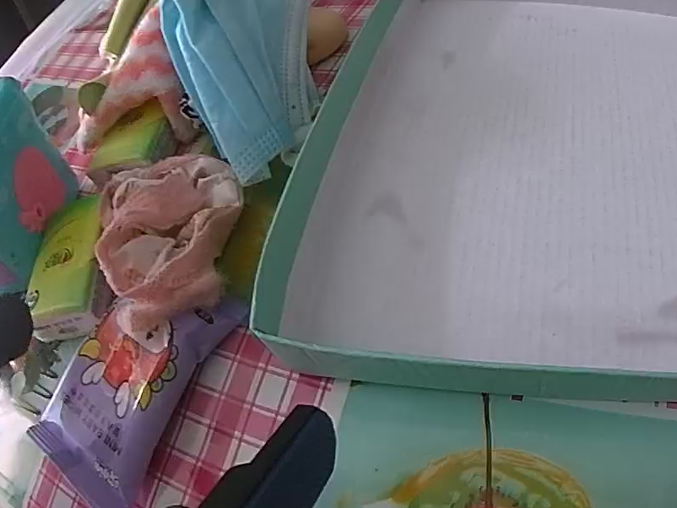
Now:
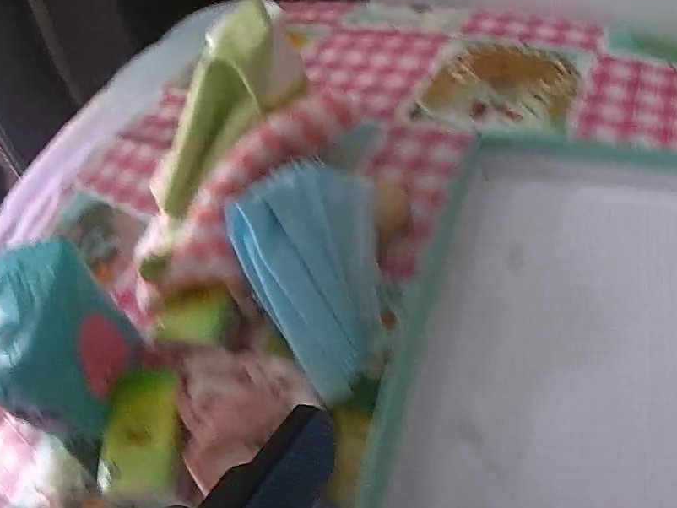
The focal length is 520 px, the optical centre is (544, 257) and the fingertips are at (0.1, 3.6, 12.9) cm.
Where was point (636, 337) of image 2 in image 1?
[576, 120]
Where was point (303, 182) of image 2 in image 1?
out of view
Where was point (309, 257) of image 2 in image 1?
[238, 45]
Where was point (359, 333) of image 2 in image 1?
[282, 119]
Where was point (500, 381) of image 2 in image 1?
[428, 160]
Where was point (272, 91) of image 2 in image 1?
out of view
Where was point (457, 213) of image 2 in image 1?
[390, 20]
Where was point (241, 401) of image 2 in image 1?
[156, 187]
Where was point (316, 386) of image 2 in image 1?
[236, 172]
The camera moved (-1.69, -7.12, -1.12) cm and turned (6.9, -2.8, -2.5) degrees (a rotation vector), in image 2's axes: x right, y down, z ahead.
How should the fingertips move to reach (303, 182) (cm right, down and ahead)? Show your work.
In image 1: out of view, so can't triangulate
Depth ≈ 20.1 cm
Right of the camera ≈ -10.2 cm
Down from the camera ≈ -3.2 cm
From the fingertips = (right, down, depth) - fingertips = (-10.2, -3.2, 20.1) - (0.1, 3.6, 12.9) = (-10.3, -6.8, 7.2) cm
Between the fingers? no
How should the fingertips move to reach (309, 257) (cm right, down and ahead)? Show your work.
In image 1: (238, 45)
Lens distortion: too large to triangulate
Depth ≈ 19.5 cm
Right of the camera ≈ -9.5 cm
Down from the camera ≈ 0.0 cm
From the fingertips = (right, down, depth) - fingertips = (-9.5, 0.0, 19.5) - (0.1, 3.6, 12.9) = (-9.6, -3.6, 6.6) cm
Between the fingers? no
